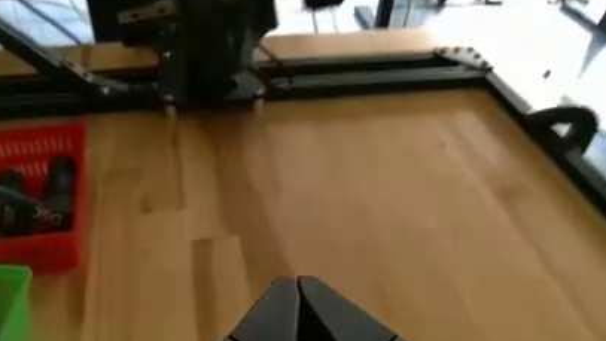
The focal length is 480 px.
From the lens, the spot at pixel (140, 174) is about 48.7 cm away.
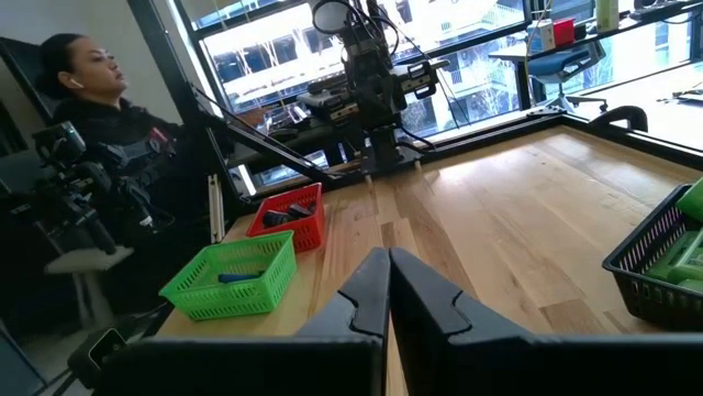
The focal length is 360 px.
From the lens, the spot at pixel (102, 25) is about 297.4 cm away.
